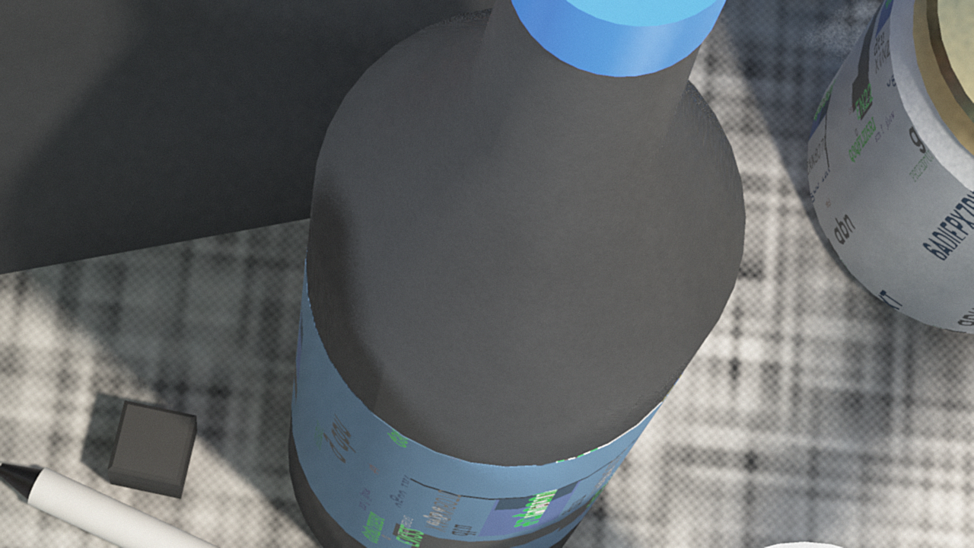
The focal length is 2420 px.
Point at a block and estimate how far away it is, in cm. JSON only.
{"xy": [152, 449], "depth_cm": 57.3}
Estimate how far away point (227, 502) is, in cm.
58.9
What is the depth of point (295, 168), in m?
0.574
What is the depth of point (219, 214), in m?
0.593
